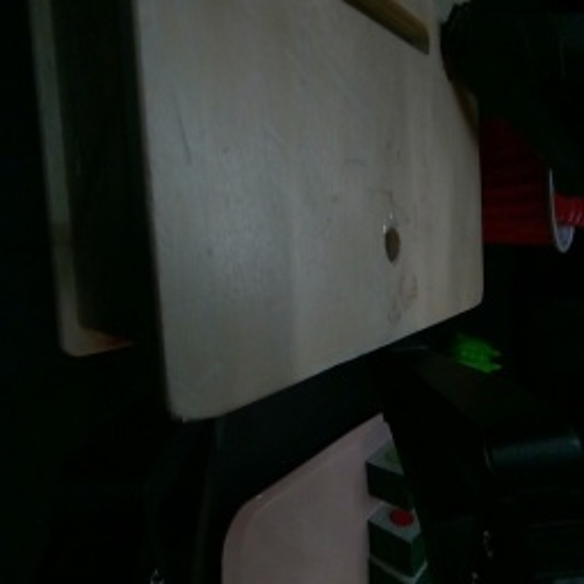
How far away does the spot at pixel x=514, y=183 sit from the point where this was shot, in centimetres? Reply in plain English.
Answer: In camera coordinates, the spot at pixel x=514, y=183 has a depth of 25.0 centimetres.
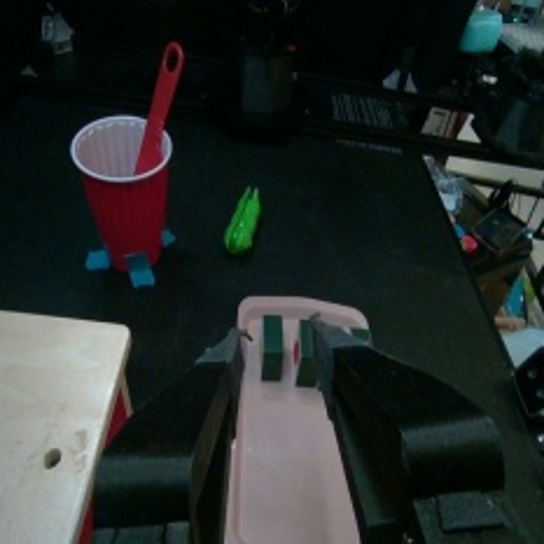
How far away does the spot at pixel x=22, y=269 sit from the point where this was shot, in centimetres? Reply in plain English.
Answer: In camera coordinates, the spot at pixel x=22, y=269 has a depth of 39.3 centimetres.
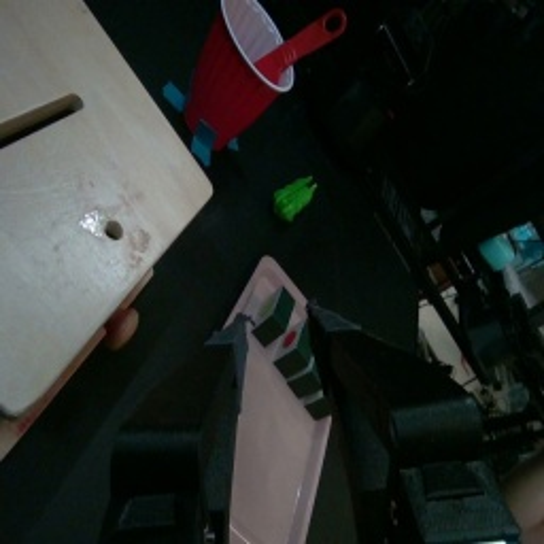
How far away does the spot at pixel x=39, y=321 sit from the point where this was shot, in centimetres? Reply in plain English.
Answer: In camera coordinates, the spot at pixel x=39, y=321 has a depth of 12.4 centimetres.
